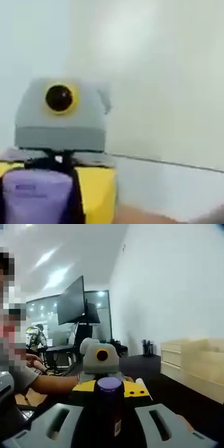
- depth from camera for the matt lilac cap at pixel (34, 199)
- 71 millimetres
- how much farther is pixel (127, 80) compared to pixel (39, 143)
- 431 millimetres
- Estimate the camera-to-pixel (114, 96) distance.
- 598 millimetres
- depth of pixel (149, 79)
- 631 millimetres
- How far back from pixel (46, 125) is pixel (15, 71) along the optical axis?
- 355 millimetres
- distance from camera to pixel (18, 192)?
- 71 millimetres
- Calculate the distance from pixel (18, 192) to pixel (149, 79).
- 587 millimetres
